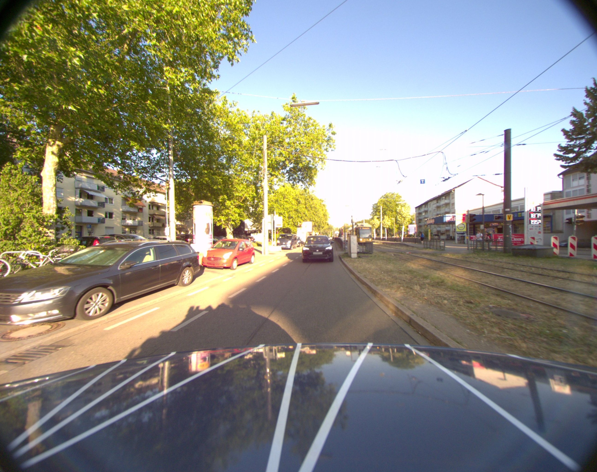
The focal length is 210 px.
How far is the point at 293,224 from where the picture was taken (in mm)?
52895

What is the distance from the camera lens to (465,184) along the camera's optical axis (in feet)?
200

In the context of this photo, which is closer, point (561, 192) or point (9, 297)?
point (9, 297)

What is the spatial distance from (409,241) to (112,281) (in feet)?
117

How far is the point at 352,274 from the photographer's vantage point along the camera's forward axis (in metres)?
8.31

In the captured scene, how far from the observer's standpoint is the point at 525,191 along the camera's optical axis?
927 inches

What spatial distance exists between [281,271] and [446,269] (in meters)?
7.73

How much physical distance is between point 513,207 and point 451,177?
145ft

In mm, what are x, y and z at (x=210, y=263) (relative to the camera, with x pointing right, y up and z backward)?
(-4138, -1141, -9689)

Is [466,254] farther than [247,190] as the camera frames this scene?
No

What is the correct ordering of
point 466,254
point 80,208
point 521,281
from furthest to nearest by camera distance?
point 80,208 → point 466,254 → point 521,281

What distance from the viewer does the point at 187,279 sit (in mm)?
6932

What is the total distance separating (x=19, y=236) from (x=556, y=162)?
22.5 meters

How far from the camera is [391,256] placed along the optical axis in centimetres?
1534

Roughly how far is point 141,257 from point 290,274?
562cm

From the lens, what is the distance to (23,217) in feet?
27.4

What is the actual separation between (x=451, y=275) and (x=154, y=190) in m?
24.2

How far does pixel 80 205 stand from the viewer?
3334 centimetres

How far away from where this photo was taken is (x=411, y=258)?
551 inches

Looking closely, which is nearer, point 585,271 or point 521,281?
point 521,281

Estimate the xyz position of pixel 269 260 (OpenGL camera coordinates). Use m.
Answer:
(-2.18, -1.60, -15.11)

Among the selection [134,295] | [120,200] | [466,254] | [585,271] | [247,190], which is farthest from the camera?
[120,200]

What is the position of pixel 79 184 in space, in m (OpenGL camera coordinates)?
(-34.97, 8.62, -33.30)
